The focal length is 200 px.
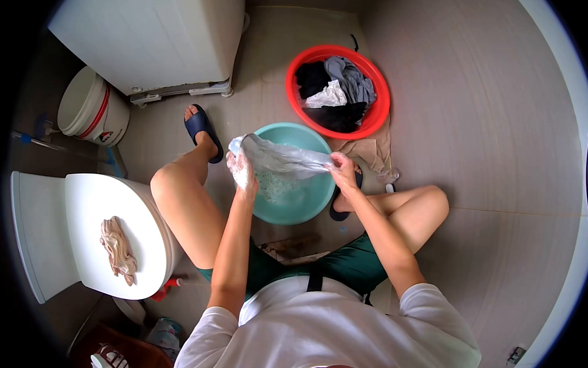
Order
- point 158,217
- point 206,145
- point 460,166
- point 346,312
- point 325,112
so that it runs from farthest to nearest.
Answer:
1. point 325,112
2. point 206,145
3. point 460,166
4. point 158,217
5. point 346,312

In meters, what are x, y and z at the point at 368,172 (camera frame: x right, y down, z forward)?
(0.342, -0.050, 0.857)

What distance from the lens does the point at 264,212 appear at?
0.699 metres

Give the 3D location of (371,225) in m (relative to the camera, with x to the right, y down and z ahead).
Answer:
(0.181, 0.099, 0.427)

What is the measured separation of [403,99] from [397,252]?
685 millimetres

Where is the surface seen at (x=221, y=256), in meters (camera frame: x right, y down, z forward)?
(-0.150, 0.149, 0.365)

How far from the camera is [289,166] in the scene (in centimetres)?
56.7

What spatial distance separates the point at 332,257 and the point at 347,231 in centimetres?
36.4

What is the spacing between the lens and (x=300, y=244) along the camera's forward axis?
79.6cm

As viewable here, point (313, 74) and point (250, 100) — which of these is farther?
point (250, 100)

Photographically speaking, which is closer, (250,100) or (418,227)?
(418,227)

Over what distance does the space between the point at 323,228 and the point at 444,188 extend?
0.518 metres

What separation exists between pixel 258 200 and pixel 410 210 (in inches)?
20.56

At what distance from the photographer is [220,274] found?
0.342 m

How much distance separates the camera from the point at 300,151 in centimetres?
52.0

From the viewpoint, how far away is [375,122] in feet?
2.500

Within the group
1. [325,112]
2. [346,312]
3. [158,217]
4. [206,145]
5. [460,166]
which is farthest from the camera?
[325,112]

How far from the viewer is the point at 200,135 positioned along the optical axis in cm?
66.6

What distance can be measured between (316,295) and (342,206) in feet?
1.637

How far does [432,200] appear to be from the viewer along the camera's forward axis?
37.1 centimetres

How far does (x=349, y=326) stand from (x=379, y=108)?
0.817 m

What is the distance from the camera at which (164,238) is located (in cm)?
36.6

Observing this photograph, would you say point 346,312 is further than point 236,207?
No
